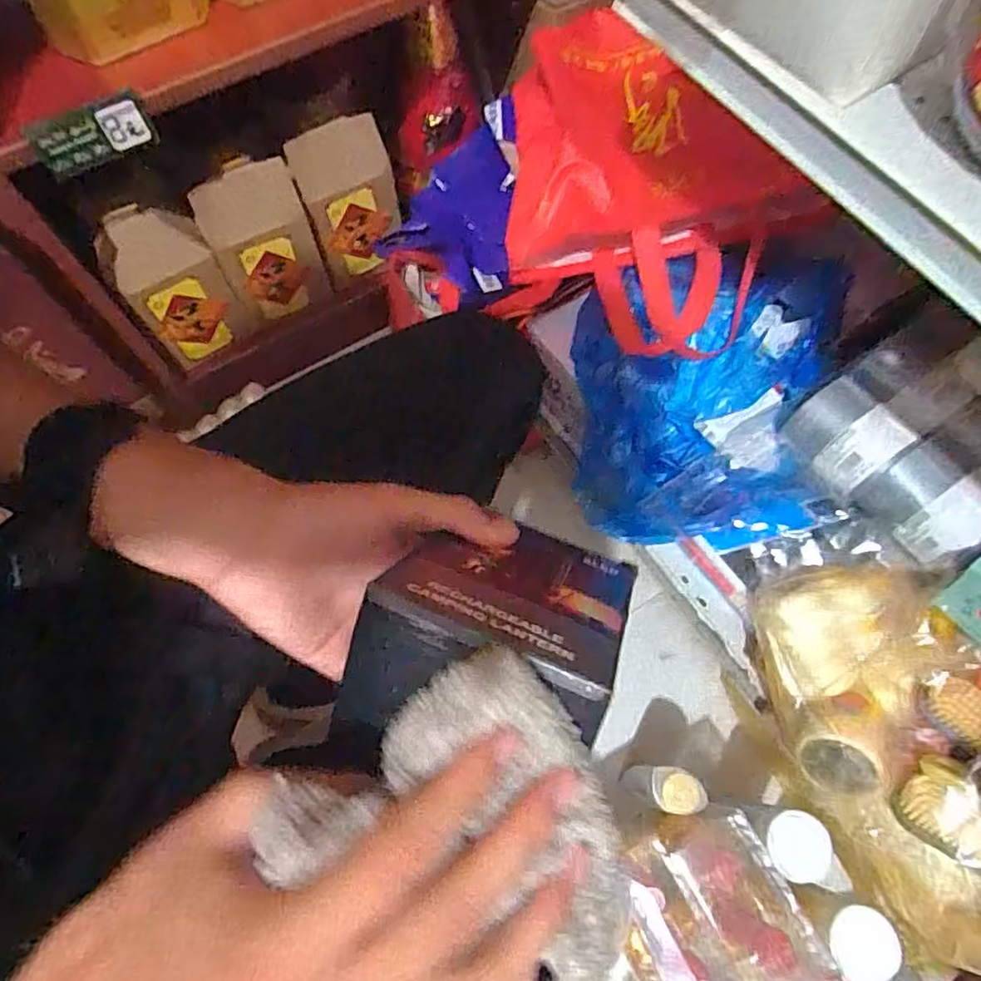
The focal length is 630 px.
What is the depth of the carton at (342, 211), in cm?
81.3
